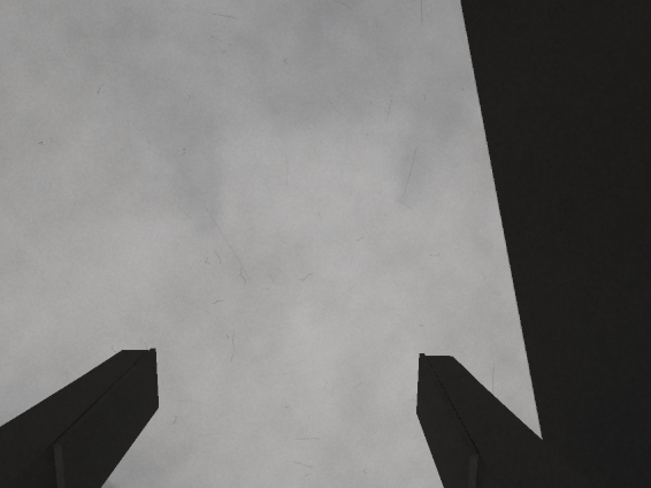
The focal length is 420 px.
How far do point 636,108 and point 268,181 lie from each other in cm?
139.9

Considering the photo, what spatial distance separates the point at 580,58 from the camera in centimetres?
115.2

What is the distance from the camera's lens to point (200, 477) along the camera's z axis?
175 millimetres

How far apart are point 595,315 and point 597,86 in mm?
627

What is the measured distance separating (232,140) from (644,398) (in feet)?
4.74

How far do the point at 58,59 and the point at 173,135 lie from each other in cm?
5.2

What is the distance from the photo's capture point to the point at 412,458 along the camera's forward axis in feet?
0.65

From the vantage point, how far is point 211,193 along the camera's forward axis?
0.581 ft

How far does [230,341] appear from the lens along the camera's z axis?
0.18 m

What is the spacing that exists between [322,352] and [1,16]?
0.19 metres

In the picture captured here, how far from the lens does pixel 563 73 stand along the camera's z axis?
113.8 cm

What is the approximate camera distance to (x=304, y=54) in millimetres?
187

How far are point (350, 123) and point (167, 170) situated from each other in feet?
0.27

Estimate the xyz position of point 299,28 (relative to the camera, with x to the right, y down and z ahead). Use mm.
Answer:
(-12, -97, 187)

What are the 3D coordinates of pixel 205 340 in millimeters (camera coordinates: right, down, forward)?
(-51, 40, 176)

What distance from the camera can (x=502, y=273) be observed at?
0.21 m

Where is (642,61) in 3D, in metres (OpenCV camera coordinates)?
(0.898, -0.518, 1.201)

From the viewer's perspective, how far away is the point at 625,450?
3.834 feet
